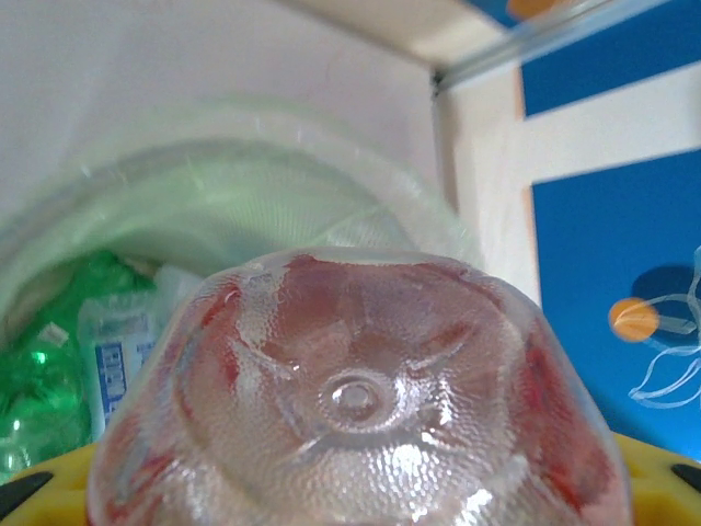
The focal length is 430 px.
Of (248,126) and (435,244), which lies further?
(435,244)

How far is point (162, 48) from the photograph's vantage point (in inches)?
17.70

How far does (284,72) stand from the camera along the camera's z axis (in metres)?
0.554

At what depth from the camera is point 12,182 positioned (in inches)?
13.99

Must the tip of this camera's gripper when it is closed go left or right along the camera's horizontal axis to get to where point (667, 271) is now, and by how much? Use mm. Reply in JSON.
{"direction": "right", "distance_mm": 436}

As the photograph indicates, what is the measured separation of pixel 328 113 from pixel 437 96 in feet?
1.028

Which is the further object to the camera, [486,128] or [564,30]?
[486,128]

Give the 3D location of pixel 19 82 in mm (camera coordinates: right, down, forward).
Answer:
(-283, -153, 364)

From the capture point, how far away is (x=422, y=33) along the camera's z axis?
2.260ft

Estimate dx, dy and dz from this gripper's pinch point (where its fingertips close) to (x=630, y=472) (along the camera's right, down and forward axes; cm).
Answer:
(3.8, -0.5, -3.3)

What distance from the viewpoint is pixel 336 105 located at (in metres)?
0.613

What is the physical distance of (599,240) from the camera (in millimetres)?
651

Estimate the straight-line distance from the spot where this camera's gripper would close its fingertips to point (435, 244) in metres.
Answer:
0.181

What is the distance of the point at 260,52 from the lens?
532 millimetres

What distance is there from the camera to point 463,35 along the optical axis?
70.5cm

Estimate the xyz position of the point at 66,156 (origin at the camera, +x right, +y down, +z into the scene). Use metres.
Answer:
(-0.256, -0.095, 0.383)

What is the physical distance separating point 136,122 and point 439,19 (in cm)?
48.0

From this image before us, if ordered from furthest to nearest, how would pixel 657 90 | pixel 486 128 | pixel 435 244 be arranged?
pixel 486 128 → pixel 657 90 → pixel 435 244

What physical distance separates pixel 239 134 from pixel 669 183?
63.2 cm

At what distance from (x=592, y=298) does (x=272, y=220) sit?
0.576 meters

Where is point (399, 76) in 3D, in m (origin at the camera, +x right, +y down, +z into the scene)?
(0.080, -0.310, 0.716)

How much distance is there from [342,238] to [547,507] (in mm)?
225

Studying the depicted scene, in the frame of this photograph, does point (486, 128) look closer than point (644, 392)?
No

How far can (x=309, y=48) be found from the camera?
58.6cm

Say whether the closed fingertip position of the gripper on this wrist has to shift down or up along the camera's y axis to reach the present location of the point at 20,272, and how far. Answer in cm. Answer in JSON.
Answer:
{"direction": "up", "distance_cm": 3.2}

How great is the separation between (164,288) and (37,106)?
0.192m

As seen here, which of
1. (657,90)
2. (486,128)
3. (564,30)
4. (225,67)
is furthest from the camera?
(486,128)
